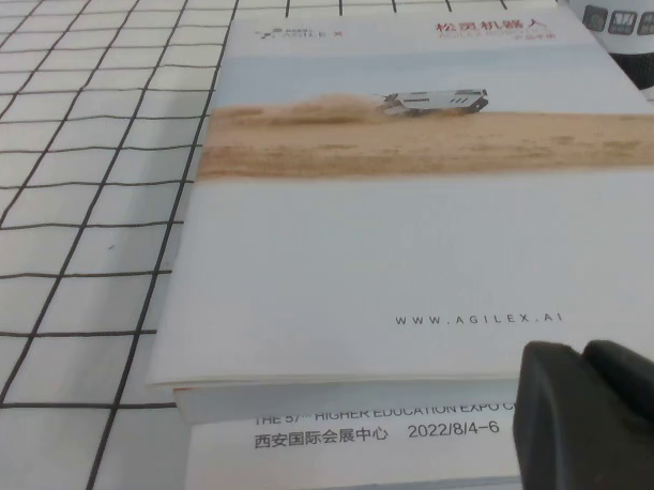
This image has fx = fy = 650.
Estimate how far the surface at 90,169 lies from the surface at 474,481 in the physical scene.
A) 10 cm
B) 18 cm
C) 31 cm
C
How far into the scene is the surface at 352,400, counting from the camera?
A) 49 cm
B) 32 cm
C) 21 cm
C
Would the surface at 125,57 be farther from the viewpoint than the surface at 90,169?
A) No
B) Yes
B
